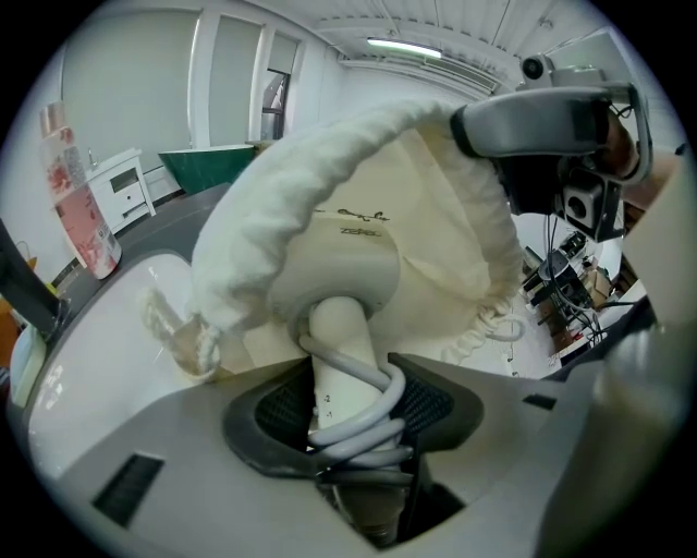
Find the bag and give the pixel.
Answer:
(437, 207)

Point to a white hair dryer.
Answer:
(338, 271)

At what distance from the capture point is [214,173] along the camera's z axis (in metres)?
1.34

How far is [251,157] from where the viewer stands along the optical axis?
1.68 meters

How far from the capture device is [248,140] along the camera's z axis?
1.93 metres
